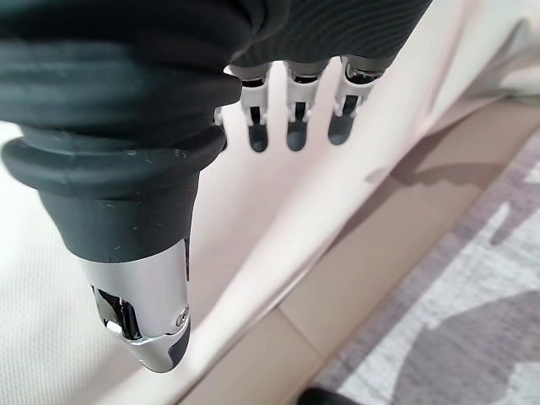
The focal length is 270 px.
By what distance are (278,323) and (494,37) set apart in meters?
0.403

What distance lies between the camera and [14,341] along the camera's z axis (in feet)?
0.609

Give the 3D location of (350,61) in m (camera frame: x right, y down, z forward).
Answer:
(0.040, -0.066, 0.114)

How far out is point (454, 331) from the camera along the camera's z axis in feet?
1.387

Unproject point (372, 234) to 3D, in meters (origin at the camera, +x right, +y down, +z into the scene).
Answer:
(0.137, 0.022, 0.318)

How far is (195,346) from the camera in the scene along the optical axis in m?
0.250

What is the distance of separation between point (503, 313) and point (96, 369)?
550 mm

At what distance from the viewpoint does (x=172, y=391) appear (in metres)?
0.253

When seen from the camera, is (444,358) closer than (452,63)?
No

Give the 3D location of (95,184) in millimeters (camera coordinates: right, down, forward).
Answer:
(-27, -5, 44)

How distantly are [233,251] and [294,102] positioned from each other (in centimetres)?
13.8

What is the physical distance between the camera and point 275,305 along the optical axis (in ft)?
0.972

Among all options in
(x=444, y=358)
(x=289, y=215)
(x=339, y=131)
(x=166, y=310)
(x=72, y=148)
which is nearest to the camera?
(x=72, y=148)

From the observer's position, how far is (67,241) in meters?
0.054

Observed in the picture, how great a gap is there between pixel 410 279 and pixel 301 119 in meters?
0.446

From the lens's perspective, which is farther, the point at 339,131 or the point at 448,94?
the point at 448,94

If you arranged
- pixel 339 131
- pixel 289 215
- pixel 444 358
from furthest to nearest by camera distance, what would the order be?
pixel 444 358 → pixel 289 215 → pixel 339 131

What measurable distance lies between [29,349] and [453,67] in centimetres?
46.2

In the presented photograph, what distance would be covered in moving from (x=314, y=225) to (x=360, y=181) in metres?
0.067

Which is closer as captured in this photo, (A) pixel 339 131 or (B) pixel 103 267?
(B) pixel 103 267

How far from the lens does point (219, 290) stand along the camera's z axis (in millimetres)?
247

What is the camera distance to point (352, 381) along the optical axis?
0.428m

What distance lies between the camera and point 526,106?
0.363 meters
